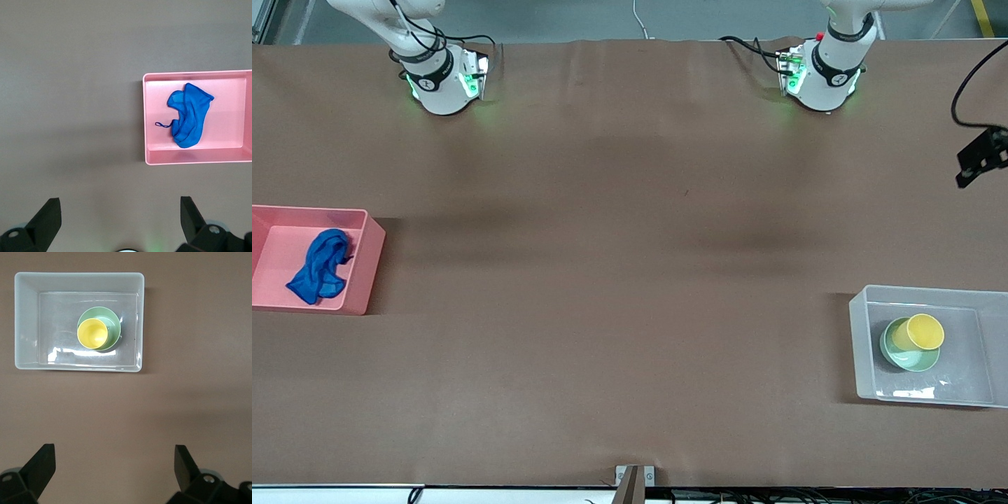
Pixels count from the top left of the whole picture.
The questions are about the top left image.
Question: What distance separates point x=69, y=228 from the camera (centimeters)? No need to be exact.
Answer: 71 centimeters

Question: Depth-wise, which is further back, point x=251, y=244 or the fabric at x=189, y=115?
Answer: the fabric at x=189, y=115

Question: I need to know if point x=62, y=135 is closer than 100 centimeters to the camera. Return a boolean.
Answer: true

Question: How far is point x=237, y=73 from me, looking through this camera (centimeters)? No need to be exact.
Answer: 54 centimeters

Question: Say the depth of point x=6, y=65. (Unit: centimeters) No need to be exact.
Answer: 63 centimeters

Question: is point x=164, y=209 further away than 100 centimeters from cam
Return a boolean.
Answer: false

